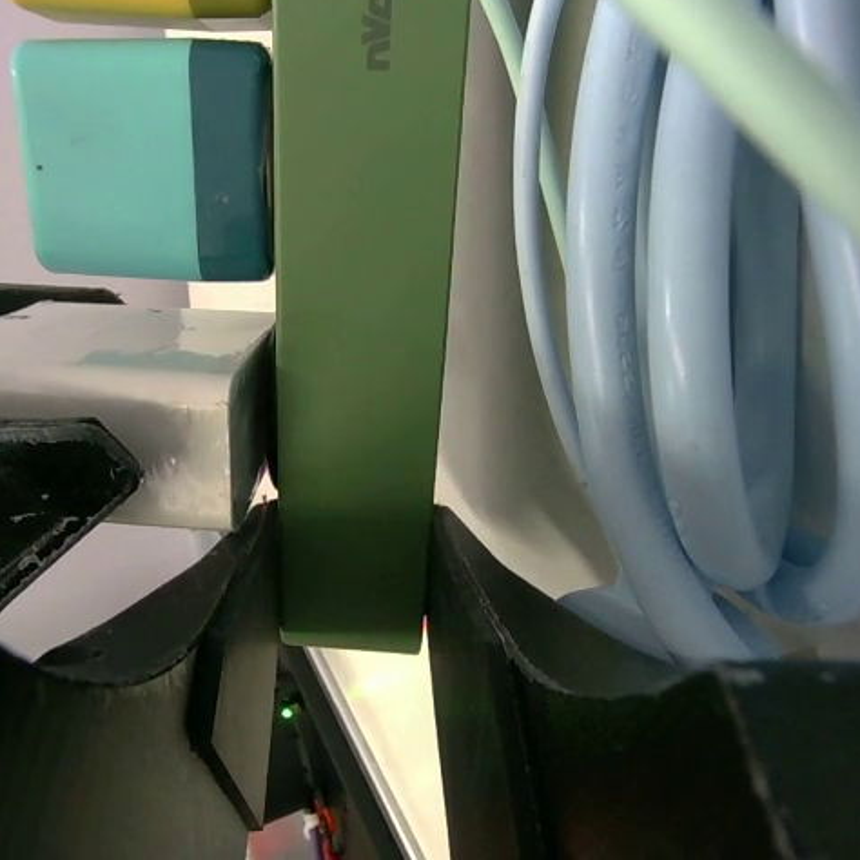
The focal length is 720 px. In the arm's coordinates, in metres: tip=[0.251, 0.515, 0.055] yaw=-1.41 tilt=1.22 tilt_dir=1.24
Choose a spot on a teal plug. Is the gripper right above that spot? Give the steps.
Teal plug: pixel (142, 133)
Spot straight below the gripper: (520, 486)
Offset right in the picture ≈ -0.015 m
Offset up in the picture ≈ 0.075 m
Picture right, in the arm's axes = (cos(yaw), sin(yaw)) = (cos(-1.41), sin(-1.41)) = (0.160, -0.987)
Picture up, in the arm's axes = (-sin(yaw), cos(yaw)) = (0.987, 0.160)
Move = offset right × picture right + offset up × picture up = -0.015 × (0.160, -0.987) + 0.075 × (0.987, 0.160) = (0.072, 0.027) m
Target = tip + move = (0.251, 0.515) + (0.072, 0.027) = (0.323, 0.542) m
Distance to move = √(0.072² + 0.027²) = 0.077 m
Lined up (within 0.02 m)? 0.077 ≥ 0.02, so no
